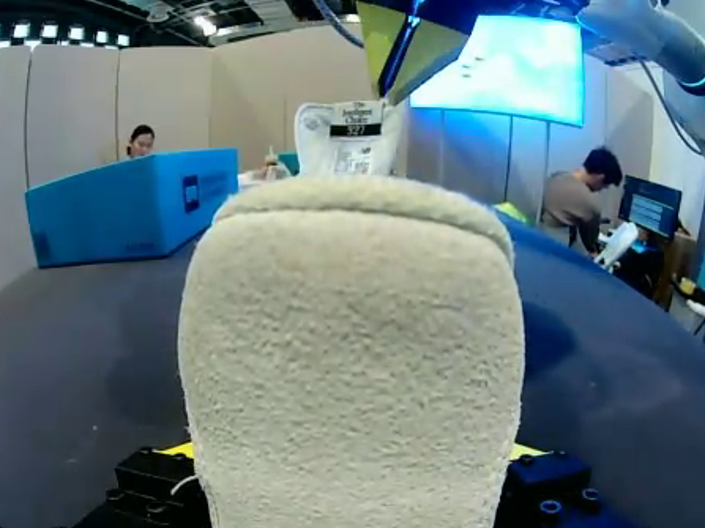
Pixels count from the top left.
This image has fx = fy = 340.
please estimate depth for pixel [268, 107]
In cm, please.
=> 230.9 cm
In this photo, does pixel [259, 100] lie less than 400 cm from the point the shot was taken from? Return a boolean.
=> true
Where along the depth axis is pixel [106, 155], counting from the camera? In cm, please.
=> 184.4 cm
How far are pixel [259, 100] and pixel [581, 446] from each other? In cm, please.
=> 270.8 cm
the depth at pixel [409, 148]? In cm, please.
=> 220.2 cm
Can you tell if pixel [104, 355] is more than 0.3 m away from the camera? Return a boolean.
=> false
